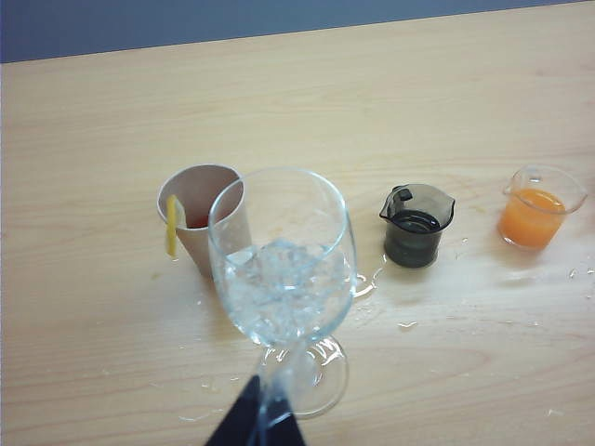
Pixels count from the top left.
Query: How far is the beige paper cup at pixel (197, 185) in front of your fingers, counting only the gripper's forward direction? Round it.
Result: 29 centimetres
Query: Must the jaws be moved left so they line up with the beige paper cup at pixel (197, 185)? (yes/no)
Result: Yes
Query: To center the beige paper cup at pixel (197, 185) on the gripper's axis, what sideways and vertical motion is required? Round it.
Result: Left 9 centimetres and down 8 centimetres
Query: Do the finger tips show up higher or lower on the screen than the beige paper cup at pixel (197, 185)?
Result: Lower
